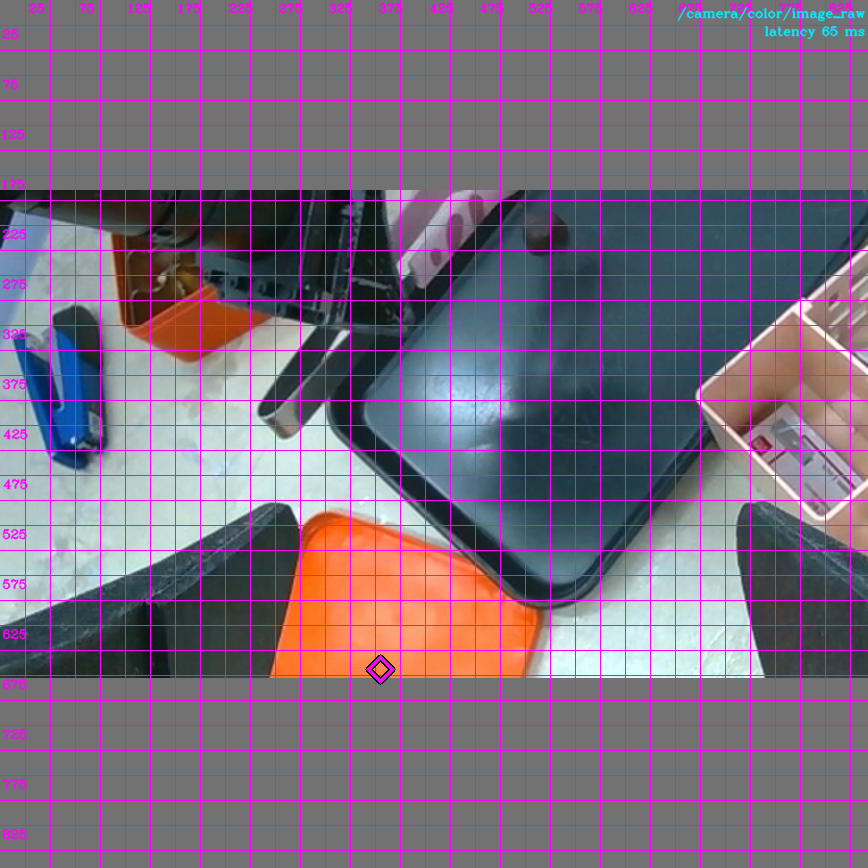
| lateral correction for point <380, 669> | left: 8.7 centimetres |
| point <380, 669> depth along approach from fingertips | 10.0 centimetres |
